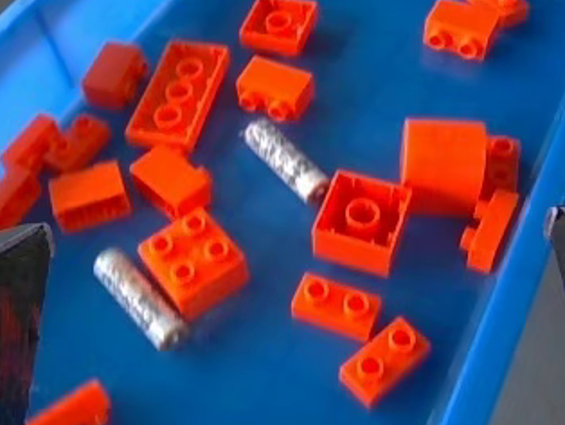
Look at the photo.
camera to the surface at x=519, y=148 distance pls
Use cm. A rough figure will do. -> Somewhere near 29 centimetres.
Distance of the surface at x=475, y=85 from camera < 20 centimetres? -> nope
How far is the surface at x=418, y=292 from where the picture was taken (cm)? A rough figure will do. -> Its depth is about 26 centimetres.
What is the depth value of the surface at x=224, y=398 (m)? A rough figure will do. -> The depth is 0.25 metres.
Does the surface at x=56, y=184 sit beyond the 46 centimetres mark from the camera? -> nope
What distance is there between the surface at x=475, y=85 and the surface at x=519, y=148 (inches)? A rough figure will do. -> About 2 inches.
